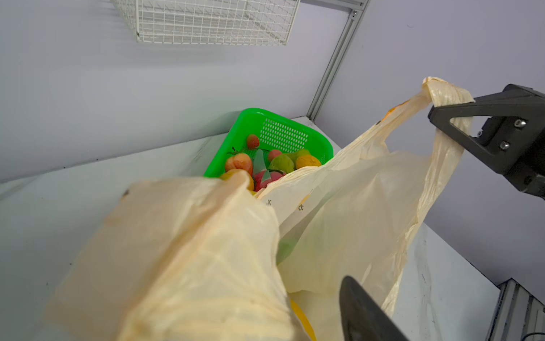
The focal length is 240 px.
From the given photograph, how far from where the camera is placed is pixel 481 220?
696mm

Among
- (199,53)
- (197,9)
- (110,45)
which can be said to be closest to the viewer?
(110,45)

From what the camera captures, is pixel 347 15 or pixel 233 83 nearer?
pixel 233 83

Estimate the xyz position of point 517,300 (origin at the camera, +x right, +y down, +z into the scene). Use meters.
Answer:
(0.587, 0.288, 0.644)

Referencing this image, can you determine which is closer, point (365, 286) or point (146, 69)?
point (365, 286)

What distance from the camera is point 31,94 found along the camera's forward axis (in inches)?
15.17

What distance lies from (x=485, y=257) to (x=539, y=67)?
0.459 m

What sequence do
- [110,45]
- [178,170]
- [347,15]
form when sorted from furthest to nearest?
[347,15] → [178,170] → [110,45]

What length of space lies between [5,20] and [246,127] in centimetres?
48.0

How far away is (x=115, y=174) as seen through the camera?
512mm

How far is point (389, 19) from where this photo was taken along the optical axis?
710 mm

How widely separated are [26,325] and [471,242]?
3.176 ft

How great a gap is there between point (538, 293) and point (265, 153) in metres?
0.749

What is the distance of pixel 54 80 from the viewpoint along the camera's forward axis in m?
0.394

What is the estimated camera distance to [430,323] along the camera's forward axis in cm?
52.4

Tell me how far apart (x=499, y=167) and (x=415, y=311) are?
0.402 meters

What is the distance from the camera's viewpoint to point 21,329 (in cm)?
31.8

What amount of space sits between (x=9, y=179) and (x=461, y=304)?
0.966 meters

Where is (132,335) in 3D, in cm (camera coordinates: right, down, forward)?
(-3.9, 4.2, 6.8)

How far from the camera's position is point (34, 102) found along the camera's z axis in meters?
0.395

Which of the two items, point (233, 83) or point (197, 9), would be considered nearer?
point (197, 9)

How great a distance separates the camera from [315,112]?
977mm

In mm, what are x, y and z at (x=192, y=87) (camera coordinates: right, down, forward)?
(-197, -191, 575)
